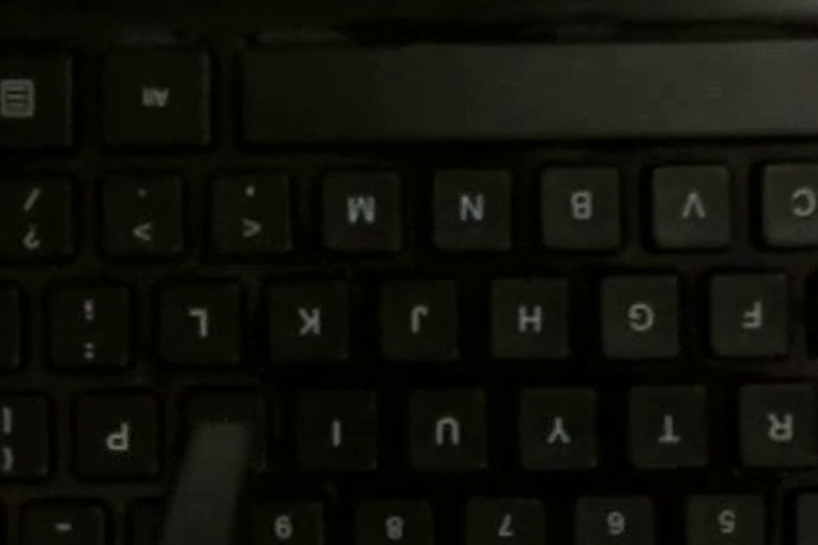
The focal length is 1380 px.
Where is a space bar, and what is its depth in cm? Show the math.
Location: (768, 87)
Opposite edges: (563, 46), (564, 138)
Apparent size = sqrt((564 - 563)**2 + (138 - 46)**2) = 92 px
Real size ~ 1.6 cm
Distance from the camera = focal length * real size / apparent size = 1380 * 1.6 / 92 = 24.0 cm
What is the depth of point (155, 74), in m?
0.236
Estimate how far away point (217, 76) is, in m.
0.238
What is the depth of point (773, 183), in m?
0.234
